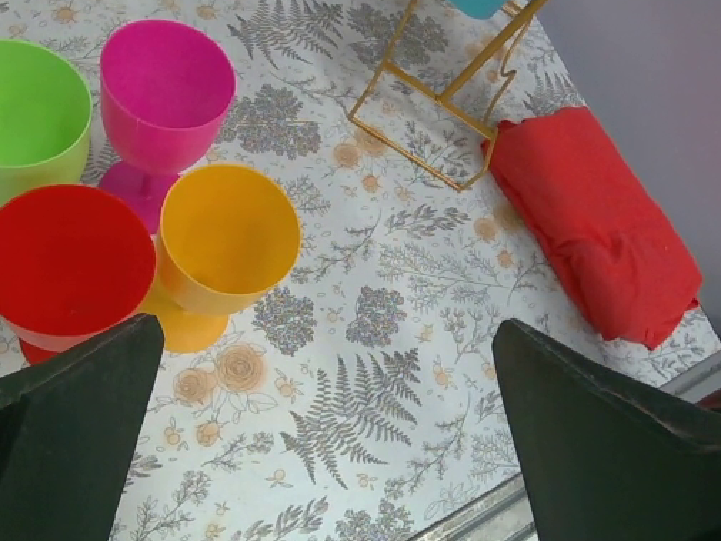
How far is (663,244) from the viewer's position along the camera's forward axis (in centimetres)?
69.3

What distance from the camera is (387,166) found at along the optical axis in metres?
0.600

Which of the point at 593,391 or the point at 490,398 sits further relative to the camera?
the point at 490,398

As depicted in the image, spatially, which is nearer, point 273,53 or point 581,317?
point 273,53

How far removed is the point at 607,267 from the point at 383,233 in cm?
27.0

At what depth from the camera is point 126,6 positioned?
0.533m

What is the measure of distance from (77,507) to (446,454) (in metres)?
0.444

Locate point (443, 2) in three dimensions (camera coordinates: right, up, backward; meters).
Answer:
(0.112, 0.364, -0.746)

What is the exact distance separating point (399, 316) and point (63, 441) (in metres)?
0.452

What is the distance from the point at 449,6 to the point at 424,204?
327 mm

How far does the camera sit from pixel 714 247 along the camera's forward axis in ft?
2.520

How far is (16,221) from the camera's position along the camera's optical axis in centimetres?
27.2

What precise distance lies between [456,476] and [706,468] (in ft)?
1.533

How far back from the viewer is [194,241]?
389mm

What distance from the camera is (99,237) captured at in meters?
0.297

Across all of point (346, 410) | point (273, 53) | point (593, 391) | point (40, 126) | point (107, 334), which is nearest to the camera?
point (593, 391)

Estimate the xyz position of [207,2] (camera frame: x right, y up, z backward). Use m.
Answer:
(-0.163, 0.288, -0.577)

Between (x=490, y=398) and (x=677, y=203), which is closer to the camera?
(x=490, y=398)

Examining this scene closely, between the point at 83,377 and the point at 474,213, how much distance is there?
56.3cm

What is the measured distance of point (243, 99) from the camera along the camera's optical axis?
0.552 metres

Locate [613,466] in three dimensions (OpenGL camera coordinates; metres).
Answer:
(0.040, -0.031, -0.090)

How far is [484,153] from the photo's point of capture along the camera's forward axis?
663 millimetres

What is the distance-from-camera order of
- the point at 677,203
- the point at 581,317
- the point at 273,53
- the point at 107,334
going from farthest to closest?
the point at 677,203, the point at 581,317, the point at 273,53, the point at 107,334
